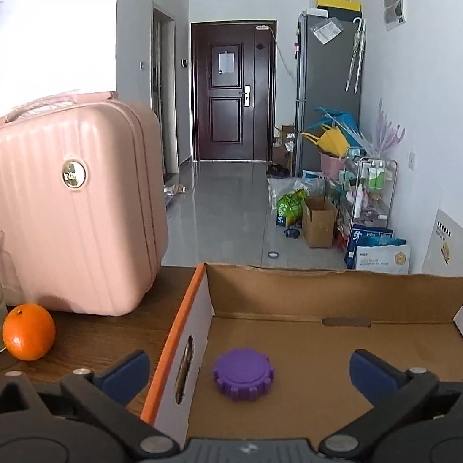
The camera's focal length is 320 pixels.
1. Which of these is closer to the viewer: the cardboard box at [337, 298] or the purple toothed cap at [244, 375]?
The purple toothed cap is closer to the camera.
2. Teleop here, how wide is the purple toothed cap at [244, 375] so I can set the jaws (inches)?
It measures about 2.1 in.
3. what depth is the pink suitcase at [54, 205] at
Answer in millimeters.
Maybe 254 mm.
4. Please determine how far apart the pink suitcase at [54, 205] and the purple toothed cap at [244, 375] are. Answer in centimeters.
They're about 23.7 cm apart.
